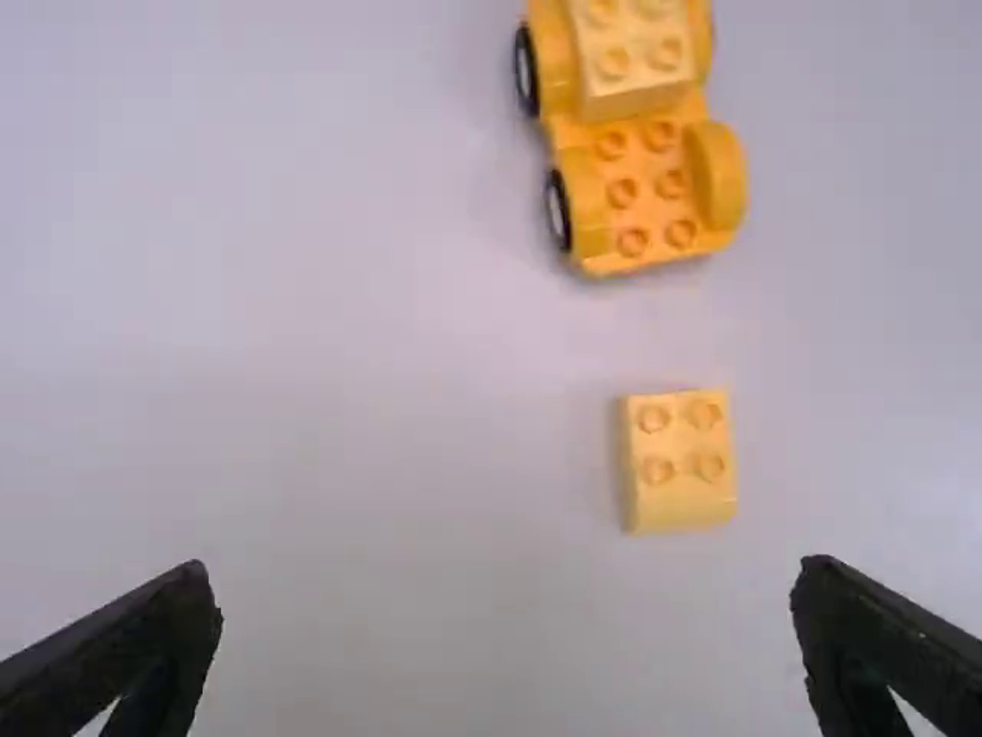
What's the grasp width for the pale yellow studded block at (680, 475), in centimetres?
3.4
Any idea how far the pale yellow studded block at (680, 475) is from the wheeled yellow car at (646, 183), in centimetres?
9.4
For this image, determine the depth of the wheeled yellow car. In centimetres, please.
18.9
